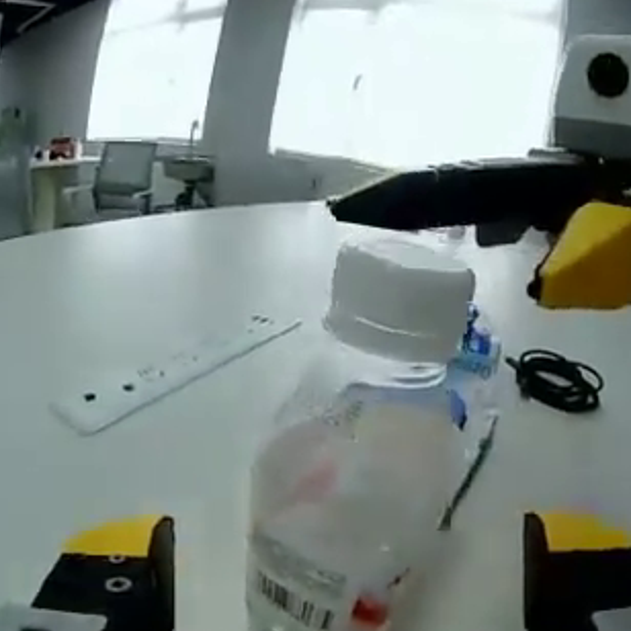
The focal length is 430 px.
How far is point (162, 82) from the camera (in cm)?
298.3
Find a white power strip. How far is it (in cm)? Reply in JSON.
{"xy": [111, 396], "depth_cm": 29.9}
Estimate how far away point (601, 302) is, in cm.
9.8
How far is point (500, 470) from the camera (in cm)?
30.5
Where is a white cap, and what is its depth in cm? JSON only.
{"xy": [402, 293], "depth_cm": 8.5}
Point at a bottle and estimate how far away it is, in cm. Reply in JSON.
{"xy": [361, 457], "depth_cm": 9.3}
